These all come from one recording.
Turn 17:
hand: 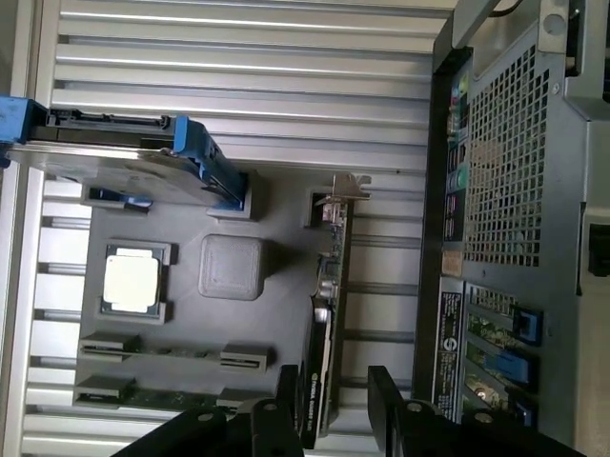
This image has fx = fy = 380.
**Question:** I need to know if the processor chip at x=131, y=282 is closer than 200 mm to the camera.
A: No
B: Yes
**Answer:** A: No

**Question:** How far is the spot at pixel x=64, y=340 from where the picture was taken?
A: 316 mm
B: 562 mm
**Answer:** A: 316 mm

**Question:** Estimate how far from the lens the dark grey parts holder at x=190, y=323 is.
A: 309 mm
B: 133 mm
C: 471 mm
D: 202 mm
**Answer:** A: 309 mm

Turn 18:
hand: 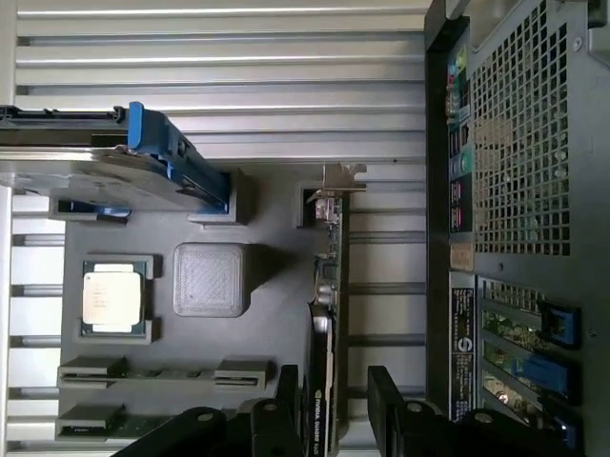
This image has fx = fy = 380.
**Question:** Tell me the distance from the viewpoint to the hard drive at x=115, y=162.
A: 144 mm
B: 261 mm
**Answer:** A: 144 mm

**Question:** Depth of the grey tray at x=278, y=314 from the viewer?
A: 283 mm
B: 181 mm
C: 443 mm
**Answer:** A: 283 mm

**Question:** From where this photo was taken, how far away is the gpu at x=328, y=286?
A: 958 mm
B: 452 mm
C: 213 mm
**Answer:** C: 213 mm

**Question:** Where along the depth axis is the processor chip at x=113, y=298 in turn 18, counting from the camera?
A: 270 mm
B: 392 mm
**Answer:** A: 270 mm

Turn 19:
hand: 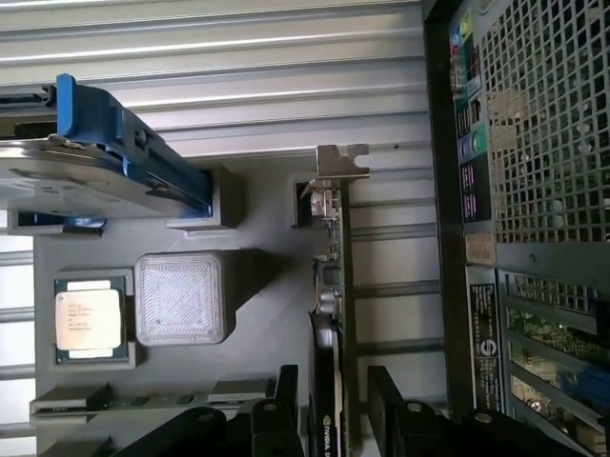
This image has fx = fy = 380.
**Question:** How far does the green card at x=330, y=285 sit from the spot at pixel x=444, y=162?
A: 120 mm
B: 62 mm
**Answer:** A: 120 mm

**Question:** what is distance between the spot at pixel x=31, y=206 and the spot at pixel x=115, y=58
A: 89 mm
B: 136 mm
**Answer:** B: 136 mm

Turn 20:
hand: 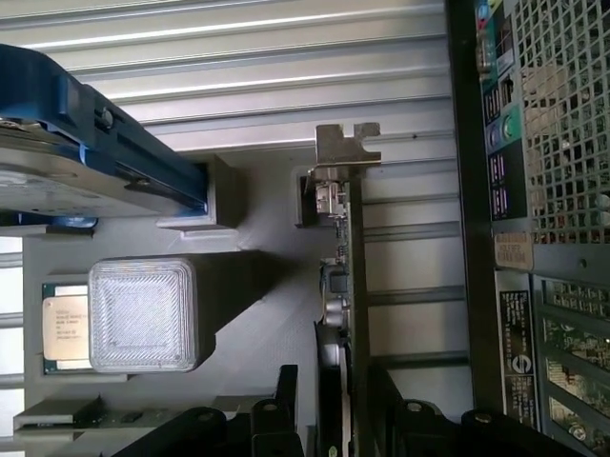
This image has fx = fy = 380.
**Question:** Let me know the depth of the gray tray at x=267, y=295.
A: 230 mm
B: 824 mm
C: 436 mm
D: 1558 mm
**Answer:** A: 230 mm

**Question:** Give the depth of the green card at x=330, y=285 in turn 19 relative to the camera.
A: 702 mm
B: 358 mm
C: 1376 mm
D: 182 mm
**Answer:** D: 182 mm

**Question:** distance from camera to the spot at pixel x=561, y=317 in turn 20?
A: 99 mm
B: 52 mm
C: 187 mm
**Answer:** C: 187 mm

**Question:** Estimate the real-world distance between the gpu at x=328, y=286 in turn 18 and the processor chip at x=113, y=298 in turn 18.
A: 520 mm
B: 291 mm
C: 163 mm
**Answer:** C: 163 mm

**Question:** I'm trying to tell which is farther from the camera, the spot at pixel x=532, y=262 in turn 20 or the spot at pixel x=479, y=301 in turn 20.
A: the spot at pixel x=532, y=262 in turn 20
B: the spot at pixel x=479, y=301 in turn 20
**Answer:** B: the spot at pixel x=479, y=301 in turn 20

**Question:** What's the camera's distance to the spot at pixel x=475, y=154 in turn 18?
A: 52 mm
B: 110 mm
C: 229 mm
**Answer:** C: 229 mm

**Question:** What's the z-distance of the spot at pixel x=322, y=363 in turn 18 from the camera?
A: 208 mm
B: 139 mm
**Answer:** A: 208 mm

